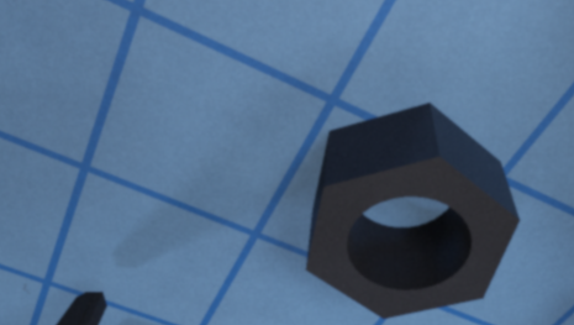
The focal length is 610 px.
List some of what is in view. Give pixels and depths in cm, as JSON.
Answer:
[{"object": "nut", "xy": [421, 251], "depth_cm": 11.3}]

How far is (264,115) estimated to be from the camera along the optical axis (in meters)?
0.108

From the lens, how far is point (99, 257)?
0.133 metres

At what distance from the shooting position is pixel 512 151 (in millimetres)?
107

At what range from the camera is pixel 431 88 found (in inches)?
4.00

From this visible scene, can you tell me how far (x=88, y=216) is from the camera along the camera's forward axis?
0.414ft

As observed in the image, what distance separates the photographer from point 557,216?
114 millimetres
